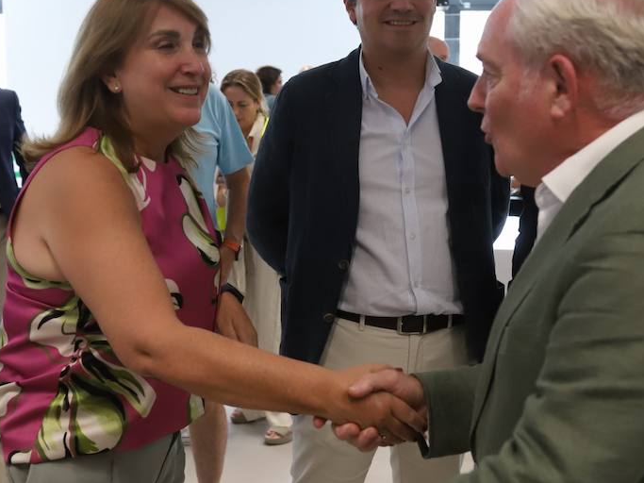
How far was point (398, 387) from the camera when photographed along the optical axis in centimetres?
155

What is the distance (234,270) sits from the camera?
4.16 m

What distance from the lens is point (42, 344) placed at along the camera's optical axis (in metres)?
1.49

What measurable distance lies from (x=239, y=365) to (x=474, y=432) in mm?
430

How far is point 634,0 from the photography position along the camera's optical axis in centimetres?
105

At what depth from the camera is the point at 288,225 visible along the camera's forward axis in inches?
96.3

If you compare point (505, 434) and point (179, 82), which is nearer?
point (505, 434)

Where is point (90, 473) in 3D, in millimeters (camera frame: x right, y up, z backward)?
(-394, -394, -1510)

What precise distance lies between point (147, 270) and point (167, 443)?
1.36 ft

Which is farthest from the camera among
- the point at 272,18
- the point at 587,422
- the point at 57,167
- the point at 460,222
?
the point at 272,18

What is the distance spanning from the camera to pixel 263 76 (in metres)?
6.52

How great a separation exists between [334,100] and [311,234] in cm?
36

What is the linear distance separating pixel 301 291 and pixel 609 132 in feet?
4.03

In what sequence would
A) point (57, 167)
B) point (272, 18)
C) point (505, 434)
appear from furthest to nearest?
point (272, 18)
point (57, 167)
point (505, 434)

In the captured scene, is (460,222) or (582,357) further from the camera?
(460,222)

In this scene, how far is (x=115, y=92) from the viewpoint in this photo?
1599 millimetres

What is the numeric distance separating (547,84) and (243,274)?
10.7 ft

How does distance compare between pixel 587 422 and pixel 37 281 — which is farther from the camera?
pixel 37 281

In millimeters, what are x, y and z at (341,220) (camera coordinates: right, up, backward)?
(48, 53, -2181)

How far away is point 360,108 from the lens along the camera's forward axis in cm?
224

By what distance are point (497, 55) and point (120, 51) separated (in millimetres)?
745

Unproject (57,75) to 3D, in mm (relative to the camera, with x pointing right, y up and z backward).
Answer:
(-3751, 2352, -12350)

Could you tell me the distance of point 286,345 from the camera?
87.8 inches
